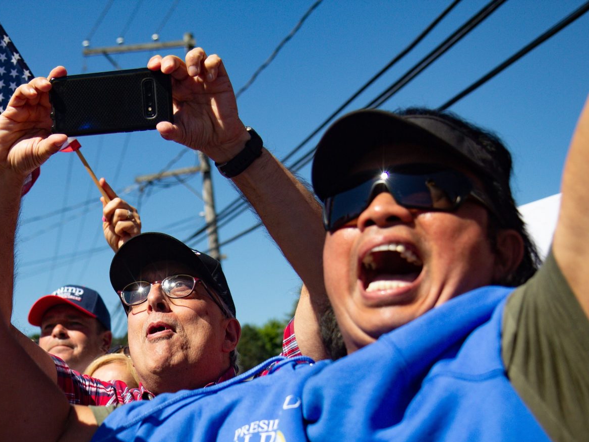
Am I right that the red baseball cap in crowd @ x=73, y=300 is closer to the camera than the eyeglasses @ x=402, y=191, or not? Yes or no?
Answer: no
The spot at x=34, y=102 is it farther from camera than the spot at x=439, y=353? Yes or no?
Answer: yes
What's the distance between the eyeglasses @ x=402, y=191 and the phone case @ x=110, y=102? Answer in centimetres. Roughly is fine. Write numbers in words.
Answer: fifty centimetres
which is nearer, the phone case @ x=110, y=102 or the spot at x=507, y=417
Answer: the spot at x=507, y=417
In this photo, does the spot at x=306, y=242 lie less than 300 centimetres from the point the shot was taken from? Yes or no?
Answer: yes
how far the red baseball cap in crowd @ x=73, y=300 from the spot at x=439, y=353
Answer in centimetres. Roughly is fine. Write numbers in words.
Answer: one hundred forty-one centimetres
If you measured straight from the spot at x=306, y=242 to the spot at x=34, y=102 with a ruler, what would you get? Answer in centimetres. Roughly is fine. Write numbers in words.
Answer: forty-one centimetres
